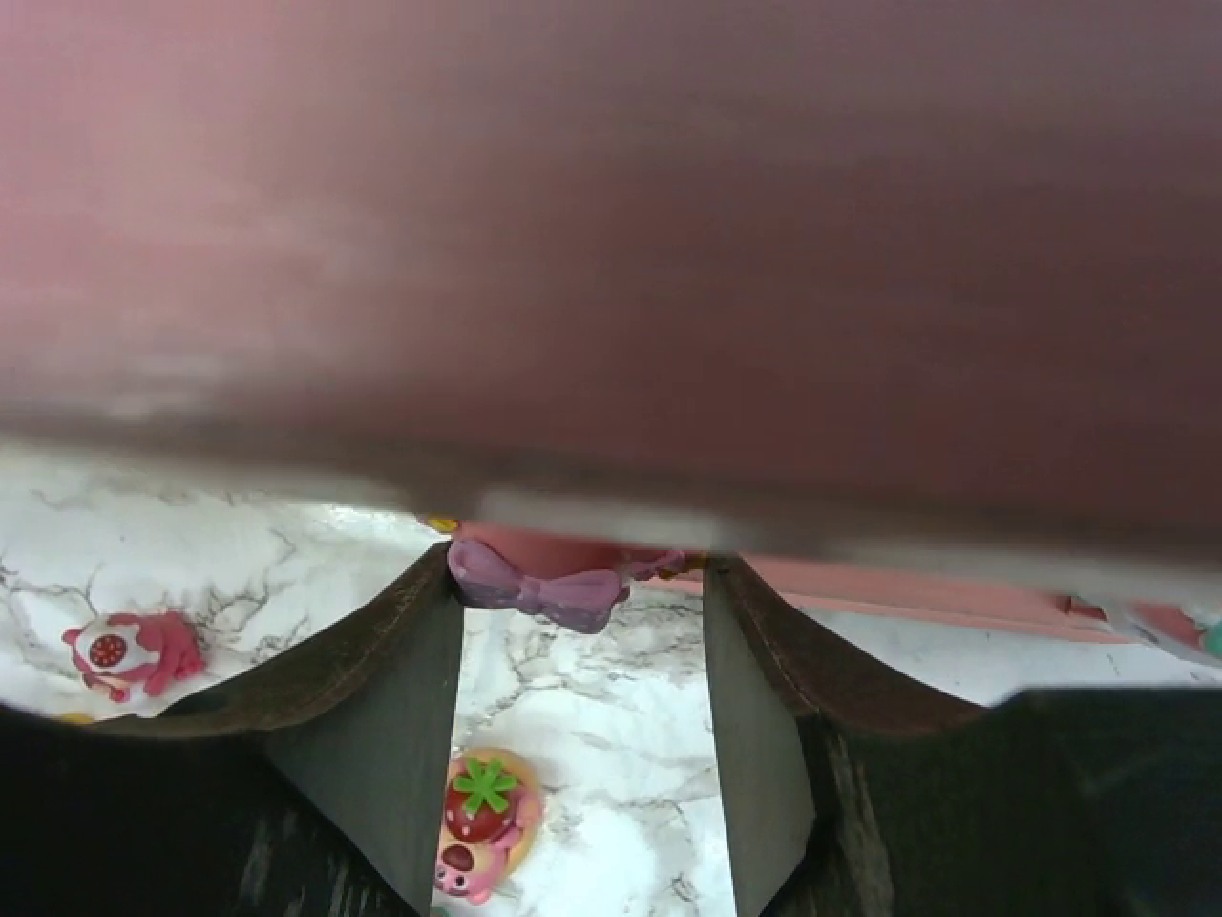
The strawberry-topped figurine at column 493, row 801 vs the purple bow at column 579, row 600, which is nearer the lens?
The purple bow
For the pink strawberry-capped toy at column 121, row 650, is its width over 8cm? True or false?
False
